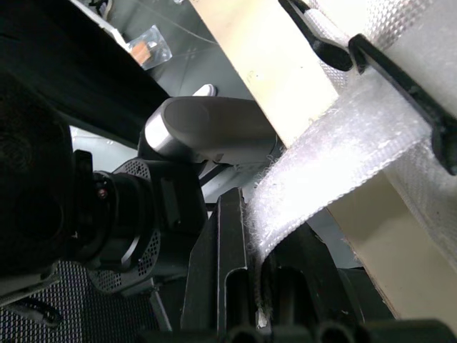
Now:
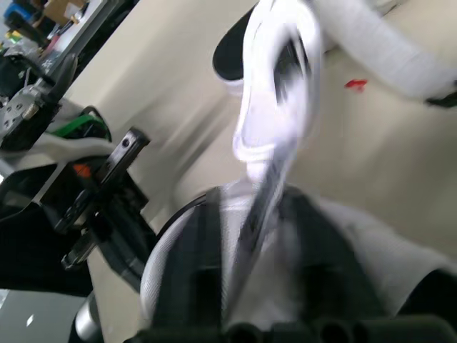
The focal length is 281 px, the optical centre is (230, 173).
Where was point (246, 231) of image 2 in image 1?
moved
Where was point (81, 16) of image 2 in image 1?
out of view
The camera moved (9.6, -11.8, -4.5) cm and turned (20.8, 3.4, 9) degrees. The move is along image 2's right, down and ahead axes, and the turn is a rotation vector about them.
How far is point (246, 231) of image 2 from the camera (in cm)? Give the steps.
In image 1: it moved, so can't triangulate
Depth by eye ≈ 8.3 cm
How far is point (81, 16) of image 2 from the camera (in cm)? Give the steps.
In image 1: out of view, so can't triangulate
Depth by eye ≈ 126.8 cm
